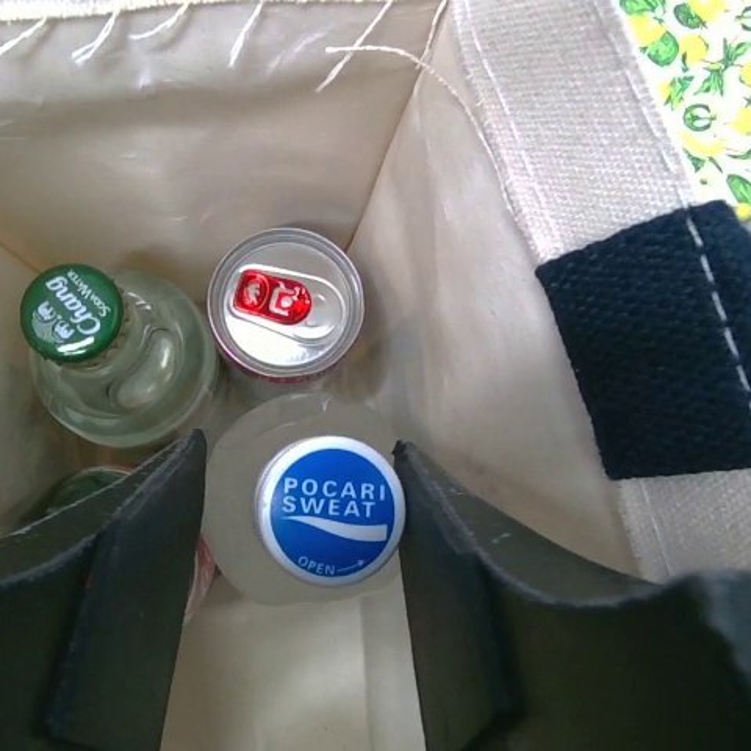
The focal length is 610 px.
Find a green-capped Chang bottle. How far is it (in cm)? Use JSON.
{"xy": [75, 313], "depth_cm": 16.0}
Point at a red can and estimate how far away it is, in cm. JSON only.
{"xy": [285, 304], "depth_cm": 20.2}
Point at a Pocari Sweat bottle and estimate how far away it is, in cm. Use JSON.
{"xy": [329, 509], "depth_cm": 11.9}
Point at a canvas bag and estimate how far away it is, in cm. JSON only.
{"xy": [138, 140], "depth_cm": 15.5}
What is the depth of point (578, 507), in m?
0.115
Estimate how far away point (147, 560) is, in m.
0.103
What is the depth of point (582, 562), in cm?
7.8
